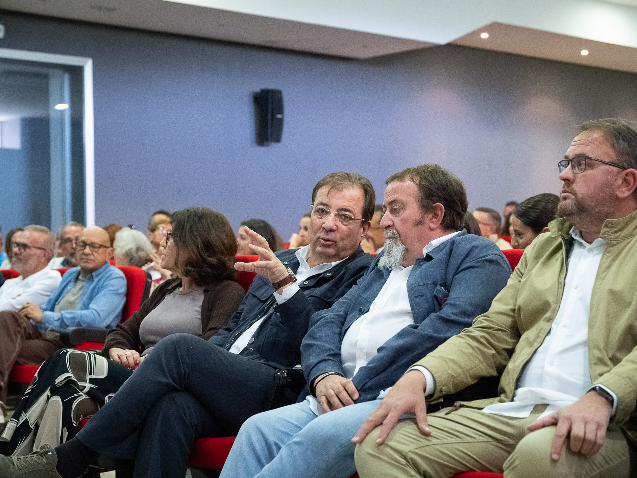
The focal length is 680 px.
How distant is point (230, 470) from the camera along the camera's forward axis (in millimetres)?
1704

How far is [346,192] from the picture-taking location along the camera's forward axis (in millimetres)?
2417

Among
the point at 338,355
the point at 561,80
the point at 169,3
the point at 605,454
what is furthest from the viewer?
the point at 561,80

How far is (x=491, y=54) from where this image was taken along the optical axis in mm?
8893

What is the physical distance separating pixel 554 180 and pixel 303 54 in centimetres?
411

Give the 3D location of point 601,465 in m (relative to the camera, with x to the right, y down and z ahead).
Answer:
(0.55, 0.44, 1.32)

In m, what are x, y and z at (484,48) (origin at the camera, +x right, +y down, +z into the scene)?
(2.14, -2.46, 8.80)

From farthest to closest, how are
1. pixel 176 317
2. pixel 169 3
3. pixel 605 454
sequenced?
pixel 169 3, pixel 176 317, pixel 605 454

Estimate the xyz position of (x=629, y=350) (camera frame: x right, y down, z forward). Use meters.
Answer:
(0.67, 0.24, 1.46)

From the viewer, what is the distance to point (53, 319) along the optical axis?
10.8ft

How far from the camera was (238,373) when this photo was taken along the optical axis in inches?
76.3

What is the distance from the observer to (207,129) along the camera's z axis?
7.33 m

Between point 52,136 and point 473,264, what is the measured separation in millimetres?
5996

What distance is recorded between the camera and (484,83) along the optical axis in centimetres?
889

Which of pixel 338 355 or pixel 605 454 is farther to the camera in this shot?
pixel 338 355

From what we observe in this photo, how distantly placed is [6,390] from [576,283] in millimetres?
2662

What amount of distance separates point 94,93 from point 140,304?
423 centimetres

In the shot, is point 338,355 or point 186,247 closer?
point 338,355

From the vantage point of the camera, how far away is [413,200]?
2.02 m

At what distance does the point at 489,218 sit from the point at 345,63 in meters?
3.38

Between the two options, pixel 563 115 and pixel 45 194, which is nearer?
pixel 45 194

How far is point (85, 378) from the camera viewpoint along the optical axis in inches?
86.8

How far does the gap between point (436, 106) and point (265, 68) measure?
236cm
